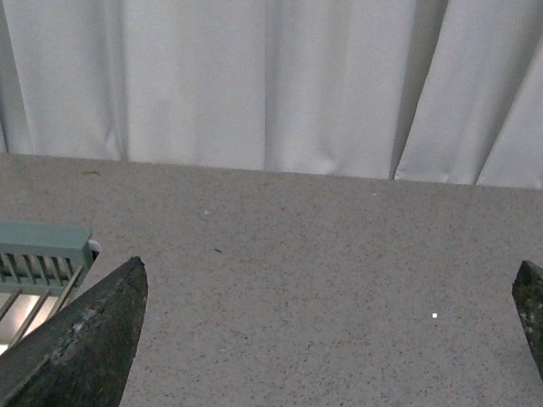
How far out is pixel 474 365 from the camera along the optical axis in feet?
1.312

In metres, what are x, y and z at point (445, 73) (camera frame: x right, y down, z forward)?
(0.221, -0.165, 0.546)

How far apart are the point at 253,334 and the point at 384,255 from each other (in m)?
0.191

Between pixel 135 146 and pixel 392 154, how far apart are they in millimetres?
381

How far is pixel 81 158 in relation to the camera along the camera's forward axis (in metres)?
0.668

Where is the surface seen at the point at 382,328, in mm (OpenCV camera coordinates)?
(109, 122, 430)

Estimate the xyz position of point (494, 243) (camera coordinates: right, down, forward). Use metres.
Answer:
(0.282, 0.050, 0.545)

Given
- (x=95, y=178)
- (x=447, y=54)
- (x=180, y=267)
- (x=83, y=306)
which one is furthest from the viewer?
(x=95, y=178)

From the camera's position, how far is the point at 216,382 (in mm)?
377

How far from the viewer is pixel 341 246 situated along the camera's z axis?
20.70 inches

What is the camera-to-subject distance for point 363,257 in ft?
1.675

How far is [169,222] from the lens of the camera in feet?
1.807

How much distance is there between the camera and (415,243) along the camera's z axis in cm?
53.6

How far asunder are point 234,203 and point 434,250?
0.851 ft

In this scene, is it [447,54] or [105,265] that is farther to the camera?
[447,54]

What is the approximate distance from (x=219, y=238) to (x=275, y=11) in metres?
0.287

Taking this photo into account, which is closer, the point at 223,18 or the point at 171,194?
the point at 223,18

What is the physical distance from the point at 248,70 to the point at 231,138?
106mm

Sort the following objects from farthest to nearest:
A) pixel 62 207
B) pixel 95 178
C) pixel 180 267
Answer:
1. pixel 95 178
2. pixel 62 207
3. pixel 180 267

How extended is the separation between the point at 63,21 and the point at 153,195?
25.0 centimetres

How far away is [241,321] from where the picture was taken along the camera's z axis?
42.9 cm

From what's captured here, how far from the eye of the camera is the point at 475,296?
46.9 cm

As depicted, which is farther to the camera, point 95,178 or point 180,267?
point 95,178
